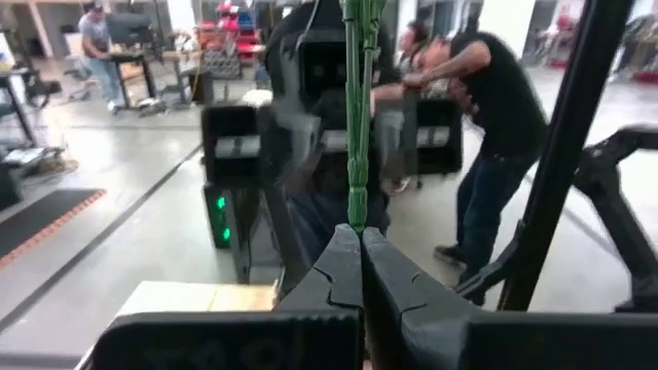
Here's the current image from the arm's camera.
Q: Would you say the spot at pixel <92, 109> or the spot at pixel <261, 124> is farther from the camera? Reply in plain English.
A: Measured from the camera, the farther of the spot at pixel <92, 109> and the spot at pixel <261, 124> is the spot at pixel <92, 109>.
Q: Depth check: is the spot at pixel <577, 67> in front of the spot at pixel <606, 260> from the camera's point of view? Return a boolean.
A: true
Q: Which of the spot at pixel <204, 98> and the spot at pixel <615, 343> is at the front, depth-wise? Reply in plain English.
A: Between the spot at pixel <204, 98> and the spot at pixel <615, 343>, the lens is nearest to the spot at pixel <615, 343>.
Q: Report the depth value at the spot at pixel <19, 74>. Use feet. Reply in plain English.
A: In this image, the depth of the spot at pixel <19, 74> is roughly 10.1 feet.
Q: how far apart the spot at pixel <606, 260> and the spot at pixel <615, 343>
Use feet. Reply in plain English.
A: The spot at pixel <606, 260> and the spot at pixel <615, 343> are 9.2 feet apart.
